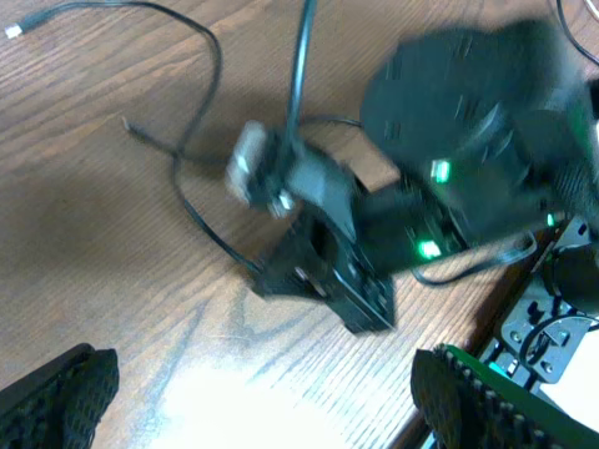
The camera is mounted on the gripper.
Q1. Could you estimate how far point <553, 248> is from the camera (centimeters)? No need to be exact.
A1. 41cm

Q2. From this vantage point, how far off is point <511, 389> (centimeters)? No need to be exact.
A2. 7cm

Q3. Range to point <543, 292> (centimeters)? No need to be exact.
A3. 40cm

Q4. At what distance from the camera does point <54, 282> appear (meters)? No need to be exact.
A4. 0.31m

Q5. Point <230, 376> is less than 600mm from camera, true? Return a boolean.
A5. true

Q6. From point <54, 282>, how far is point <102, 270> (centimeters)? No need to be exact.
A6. 4cm

